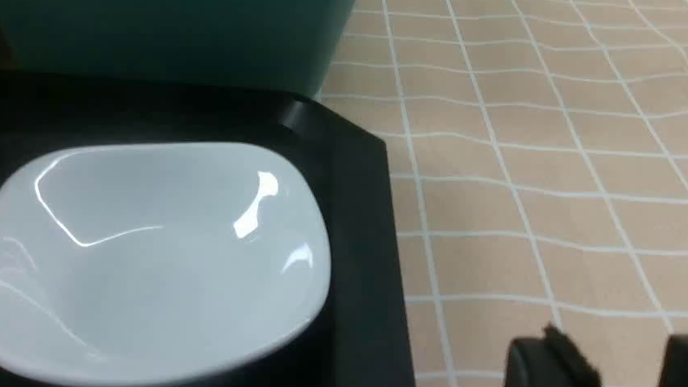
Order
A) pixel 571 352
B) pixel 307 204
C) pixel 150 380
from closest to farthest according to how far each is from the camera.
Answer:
pixel 571 352
pixel 150 380
pixel 307 204

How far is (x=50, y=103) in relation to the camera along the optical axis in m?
0.40

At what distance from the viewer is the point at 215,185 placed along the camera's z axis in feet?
1.06

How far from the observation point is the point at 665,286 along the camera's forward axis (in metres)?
0.34

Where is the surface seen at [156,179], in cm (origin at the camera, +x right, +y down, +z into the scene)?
(-8.3, -0.6, 32.5)

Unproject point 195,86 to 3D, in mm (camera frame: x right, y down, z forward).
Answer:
(-81, -59, 406)

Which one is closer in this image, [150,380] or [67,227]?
[150,380]

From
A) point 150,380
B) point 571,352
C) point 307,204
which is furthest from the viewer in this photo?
point 307,204

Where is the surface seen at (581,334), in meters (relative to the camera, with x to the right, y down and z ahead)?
(0.102, 0.060, 0.317)

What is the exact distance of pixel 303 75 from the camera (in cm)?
40.8

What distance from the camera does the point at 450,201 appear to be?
1.243 feet

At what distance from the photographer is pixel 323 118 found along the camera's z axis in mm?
384

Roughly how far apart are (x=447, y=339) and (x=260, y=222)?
93 mm

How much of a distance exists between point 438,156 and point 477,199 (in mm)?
40

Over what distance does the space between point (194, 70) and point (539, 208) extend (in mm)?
197

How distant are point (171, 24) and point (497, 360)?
0.23 metres

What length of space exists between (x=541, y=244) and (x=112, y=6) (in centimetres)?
23.8

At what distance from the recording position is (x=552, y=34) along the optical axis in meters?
0.54

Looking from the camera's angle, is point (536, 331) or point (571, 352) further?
point (536, 331)

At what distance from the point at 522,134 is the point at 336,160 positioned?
0.14m

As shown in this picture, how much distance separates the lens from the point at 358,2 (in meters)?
0.56

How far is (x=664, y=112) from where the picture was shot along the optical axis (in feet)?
1.54
